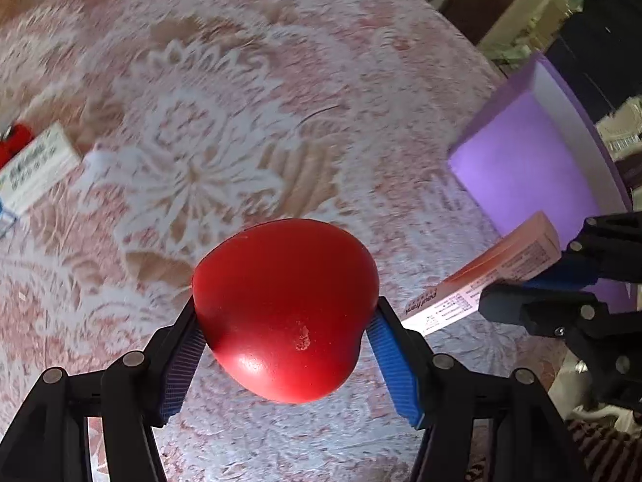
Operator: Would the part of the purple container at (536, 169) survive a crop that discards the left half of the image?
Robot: yes
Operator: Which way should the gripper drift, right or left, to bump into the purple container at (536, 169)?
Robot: right
